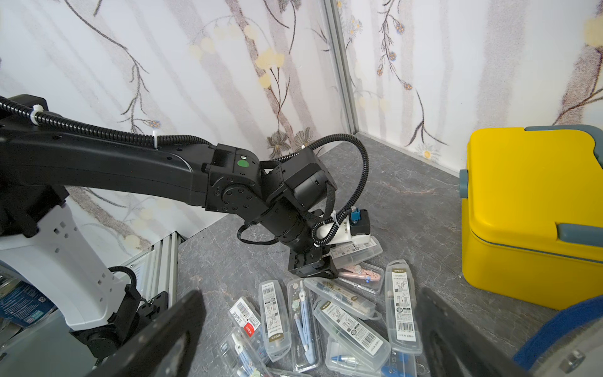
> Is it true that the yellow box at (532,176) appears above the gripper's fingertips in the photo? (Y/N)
Y
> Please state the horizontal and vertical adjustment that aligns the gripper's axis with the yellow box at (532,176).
right: 30.4 cm, down: 3.2 cm
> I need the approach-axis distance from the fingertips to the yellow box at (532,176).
19.9 cm
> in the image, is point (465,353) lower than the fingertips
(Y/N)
Y
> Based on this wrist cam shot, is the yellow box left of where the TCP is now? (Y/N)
N
